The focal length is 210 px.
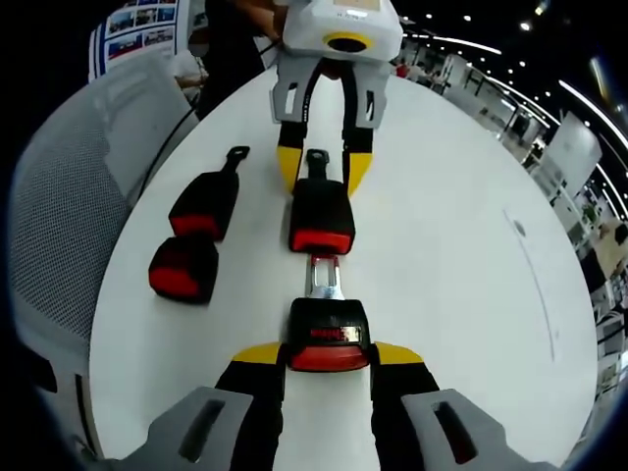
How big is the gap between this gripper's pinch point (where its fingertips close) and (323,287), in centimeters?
3.9

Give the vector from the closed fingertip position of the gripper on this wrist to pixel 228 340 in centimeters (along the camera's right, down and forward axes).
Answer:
(-7.0, 0.8, 0.0)

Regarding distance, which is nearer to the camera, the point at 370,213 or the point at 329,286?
the point at 329,286

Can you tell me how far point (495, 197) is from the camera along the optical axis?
30.7cm

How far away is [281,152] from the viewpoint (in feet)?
0.547

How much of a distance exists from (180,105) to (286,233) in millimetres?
337

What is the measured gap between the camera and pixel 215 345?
122 millimetres

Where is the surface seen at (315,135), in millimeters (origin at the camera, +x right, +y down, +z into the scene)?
(-8, -168, 295)

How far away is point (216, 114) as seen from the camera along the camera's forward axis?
1.068 ft

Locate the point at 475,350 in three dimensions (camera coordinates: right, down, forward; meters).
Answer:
(0.150, 0.104, 0.139)

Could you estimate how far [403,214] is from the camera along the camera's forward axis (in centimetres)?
22.1

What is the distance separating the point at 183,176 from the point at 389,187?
0.861 ft

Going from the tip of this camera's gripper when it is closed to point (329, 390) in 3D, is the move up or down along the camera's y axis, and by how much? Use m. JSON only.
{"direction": "down", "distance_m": 0.039}

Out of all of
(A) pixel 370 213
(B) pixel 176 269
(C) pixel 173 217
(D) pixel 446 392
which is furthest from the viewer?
(A) pixel 370 213

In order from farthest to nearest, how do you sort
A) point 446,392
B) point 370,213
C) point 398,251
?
point 370,213 → point 398,251 → point 446,392

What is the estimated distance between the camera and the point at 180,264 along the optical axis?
0.122 metres

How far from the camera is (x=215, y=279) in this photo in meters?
0.144

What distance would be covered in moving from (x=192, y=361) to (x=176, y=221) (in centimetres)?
11.2

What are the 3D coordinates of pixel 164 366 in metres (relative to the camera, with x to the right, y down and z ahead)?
(-0.117, 0.093, 0.102)

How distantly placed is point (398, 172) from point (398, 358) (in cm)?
25.5

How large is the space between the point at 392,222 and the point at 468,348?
0.506 feet

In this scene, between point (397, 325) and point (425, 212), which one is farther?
point (425, 212)

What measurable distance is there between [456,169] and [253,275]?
0.400m

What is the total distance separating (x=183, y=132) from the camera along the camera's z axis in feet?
0.887

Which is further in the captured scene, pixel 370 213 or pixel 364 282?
pixel 370 213

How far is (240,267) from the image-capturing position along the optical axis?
0.159 metres

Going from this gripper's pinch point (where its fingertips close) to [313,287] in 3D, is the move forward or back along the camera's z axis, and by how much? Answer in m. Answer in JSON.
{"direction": "forward", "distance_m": 0.026}
